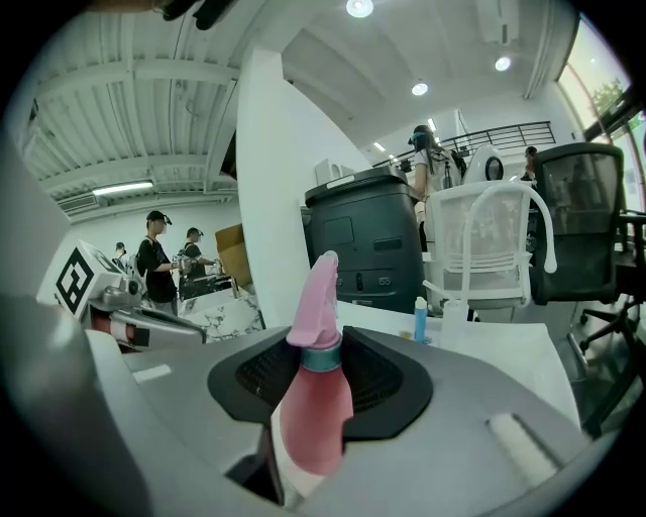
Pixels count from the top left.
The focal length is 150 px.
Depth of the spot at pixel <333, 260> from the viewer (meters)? 0.111
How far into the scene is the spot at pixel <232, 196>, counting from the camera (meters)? 3.394
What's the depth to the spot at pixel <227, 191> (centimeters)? 312.0
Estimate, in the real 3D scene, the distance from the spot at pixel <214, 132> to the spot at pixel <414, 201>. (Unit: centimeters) 238.7
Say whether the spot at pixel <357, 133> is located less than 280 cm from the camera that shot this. no
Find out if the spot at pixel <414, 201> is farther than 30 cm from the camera yes
